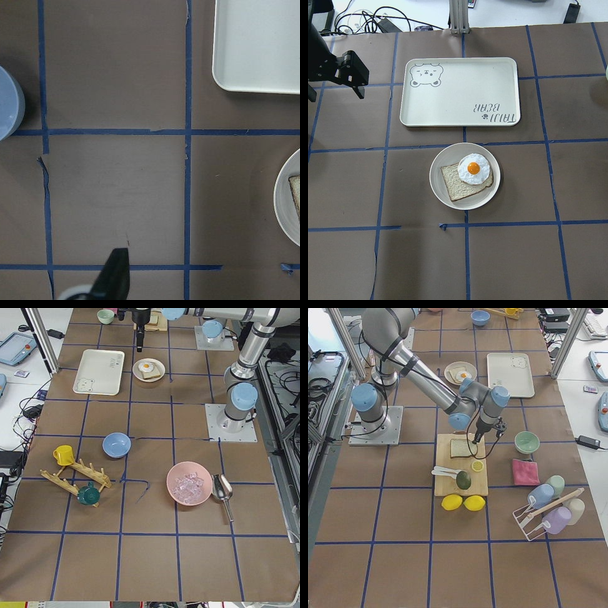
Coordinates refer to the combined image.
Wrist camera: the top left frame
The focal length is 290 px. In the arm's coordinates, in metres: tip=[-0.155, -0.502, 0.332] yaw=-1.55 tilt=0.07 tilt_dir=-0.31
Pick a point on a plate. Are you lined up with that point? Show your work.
Plate: pixel (284, 207)
Where the gripper would land: (196, 176)
Error right in the image ≈ 0.148 m
Error up in the image ≈ -0.055 m
Image right, in the arm's axes = (cos(yaw), sin(yaw)) = (cos(-1.55), sin(-1.55)) = (0.021, -1.000)
Image up, in the arm's axes = (-sin(yaw), cos(yaw)) = (1.000, 0.021)
Move = error right · image right + error up · image up = 0.148 · (0.021, -1.000) + (-0.055) · (1.000, 0.021) = (-0.052, -0.149) m
Target = tip + move = (-0.155, -0.502) + (-0.052, -0.149) = (-0.207, -0.651) m
Distance to move = √((-0.052)² + (-0.149)²) = 0.158 m
Lined up (within 0.02 m)? 0.158 ≥ 0.02, so no
